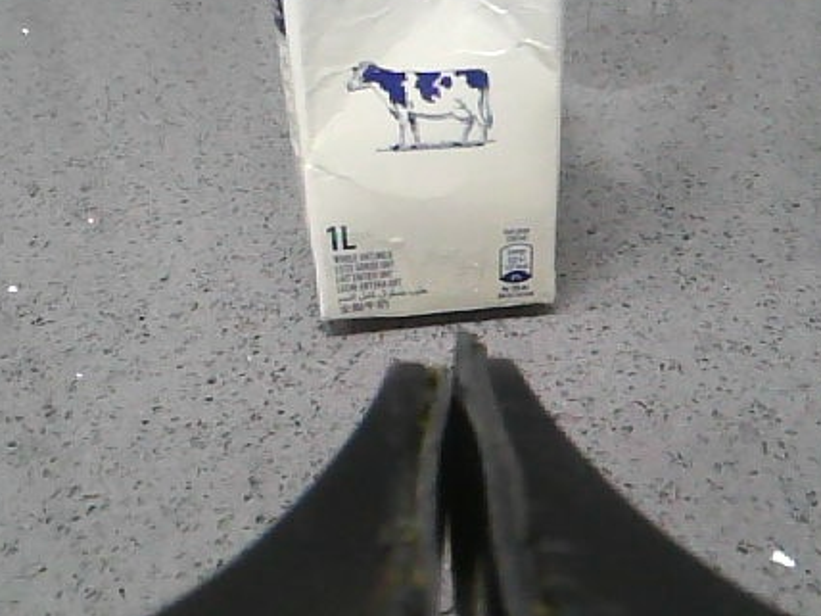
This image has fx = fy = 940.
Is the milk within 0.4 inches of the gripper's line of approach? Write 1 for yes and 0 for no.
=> 0
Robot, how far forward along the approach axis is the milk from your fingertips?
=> Around 5.9 inches.
